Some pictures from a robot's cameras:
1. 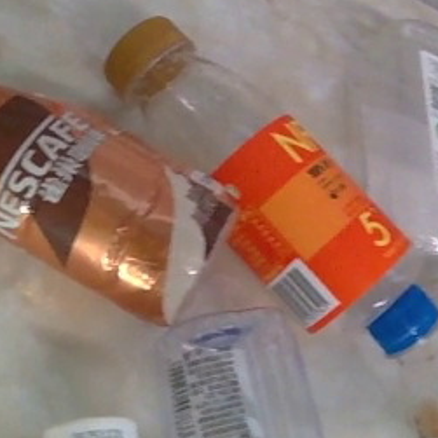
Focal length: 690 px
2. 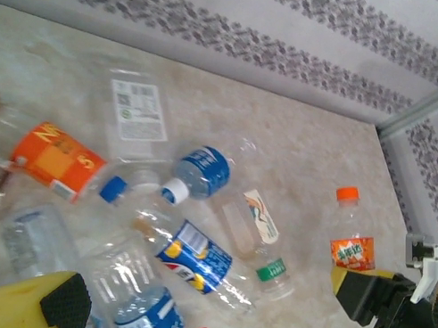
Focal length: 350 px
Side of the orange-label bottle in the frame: left.
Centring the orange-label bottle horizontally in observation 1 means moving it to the left.
